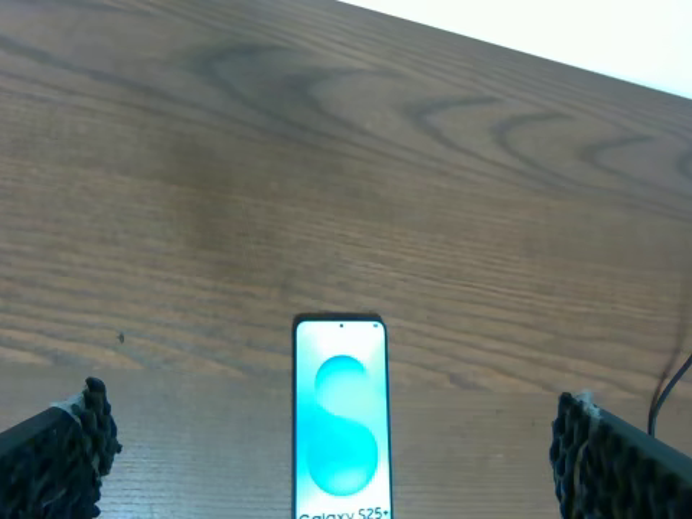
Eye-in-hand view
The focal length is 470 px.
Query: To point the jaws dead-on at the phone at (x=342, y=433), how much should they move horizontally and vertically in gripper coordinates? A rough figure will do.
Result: 3 mm to the right / 198 mm down
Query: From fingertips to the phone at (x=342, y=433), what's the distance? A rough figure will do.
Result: 272 mm
